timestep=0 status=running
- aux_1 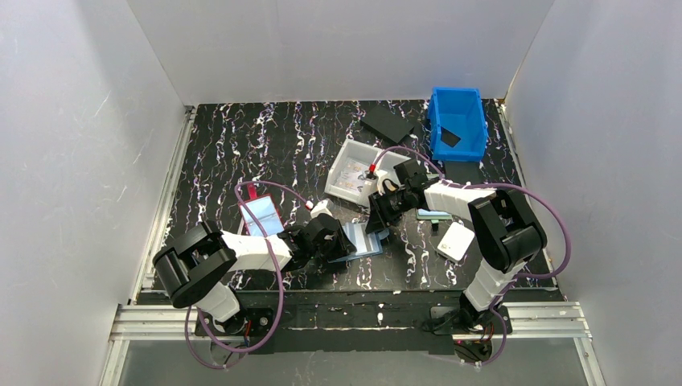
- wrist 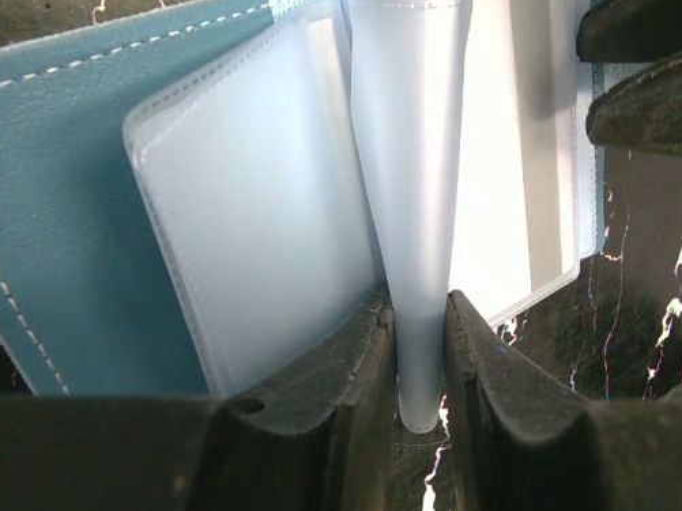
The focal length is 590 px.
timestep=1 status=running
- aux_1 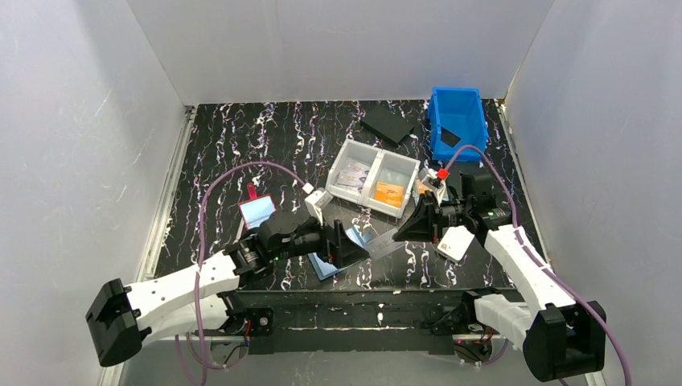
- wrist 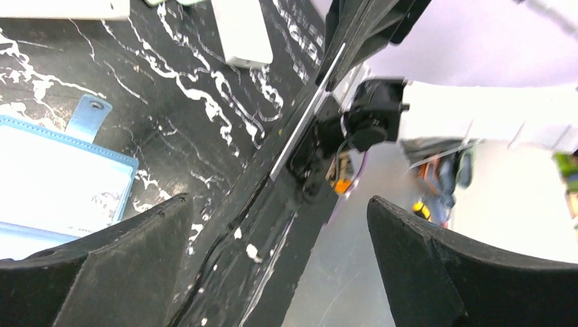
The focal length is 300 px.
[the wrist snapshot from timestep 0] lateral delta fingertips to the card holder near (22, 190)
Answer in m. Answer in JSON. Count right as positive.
{"right_m": -0.059}
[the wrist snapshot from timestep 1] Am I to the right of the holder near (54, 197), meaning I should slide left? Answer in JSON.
{"answer": true}
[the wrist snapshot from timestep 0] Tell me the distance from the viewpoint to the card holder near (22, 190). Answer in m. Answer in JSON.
{"answer_m": 0.089}
